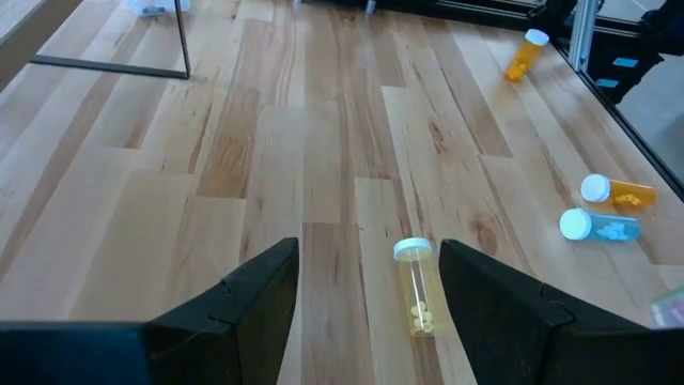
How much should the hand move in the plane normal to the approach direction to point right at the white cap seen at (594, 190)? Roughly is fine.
right: 0.23m, then down: 0.05m
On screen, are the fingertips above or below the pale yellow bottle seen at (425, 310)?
above
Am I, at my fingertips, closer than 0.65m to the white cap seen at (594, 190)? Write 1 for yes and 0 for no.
1
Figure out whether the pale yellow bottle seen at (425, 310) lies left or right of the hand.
right
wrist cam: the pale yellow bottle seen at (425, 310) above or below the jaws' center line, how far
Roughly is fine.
down: 0.10m
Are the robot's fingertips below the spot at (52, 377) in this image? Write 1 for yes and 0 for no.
0
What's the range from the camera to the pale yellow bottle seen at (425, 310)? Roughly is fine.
approx. 0.24m
